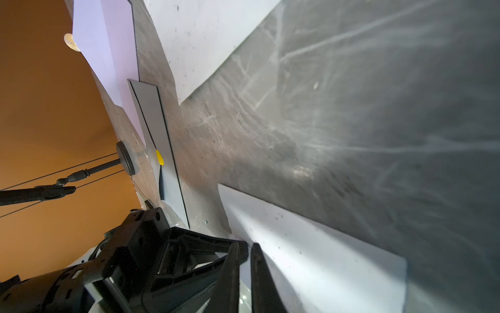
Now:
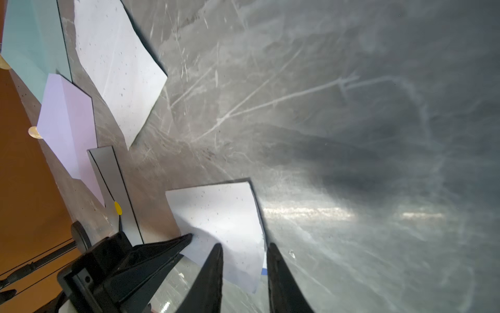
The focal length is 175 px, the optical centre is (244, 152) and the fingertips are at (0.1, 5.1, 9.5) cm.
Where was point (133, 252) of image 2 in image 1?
[174, 241]
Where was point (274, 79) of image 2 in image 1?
out of view
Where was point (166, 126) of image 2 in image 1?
[256, 93]
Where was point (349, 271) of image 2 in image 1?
out of view
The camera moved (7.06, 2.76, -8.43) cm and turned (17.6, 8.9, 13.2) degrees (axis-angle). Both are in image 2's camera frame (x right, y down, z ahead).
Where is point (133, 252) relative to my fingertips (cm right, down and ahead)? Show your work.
In image 1: (174, 241)
Lens distortion: small
With the camera's turn undone = (174, 241) rotated by (-17.6, -8.9, -13.2) degrees = (153, 362)
Shift in y = 362 − 252 = 110 px
Pixels from centre = 362 − 152 = 210 px
Depth = (focal length × move down − pixels from centre × move ahead) / shift = (175 × 2.76 − 210 × (-8.43)) / 110 = (483 − (-1770.3)) / 110 = 2253.3 / 110 = 20.5 cm
Right of the camera ≈ -13.1 cm
Down from the camera ≈ 10.8 cm
From the fingertips = (right, down, depth) − fingertips = (-13.1, 10.8, 20.5) − (0.1, 5.1, 9.5) = (-13.2, 5.7, 11.0) cm
Would closing now pinch that exact spot? no
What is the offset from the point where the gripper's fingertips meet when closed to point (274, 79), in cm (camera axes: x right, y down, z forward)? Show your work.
In image 1: out of view, so can't triangulate
Depth ≈ 11.4 cm
Right of the camera ≈ 2.0 cm
Down from the camera ≈ -4.4 cm
From the fingertips = (right, down, depth) − fingertips = (2.0, -4.4, 11.4) − (0.1, 5.1, 9.5) = (1.9, -9.5, 1.9) cm
Would closing now pinch that exact spot? no
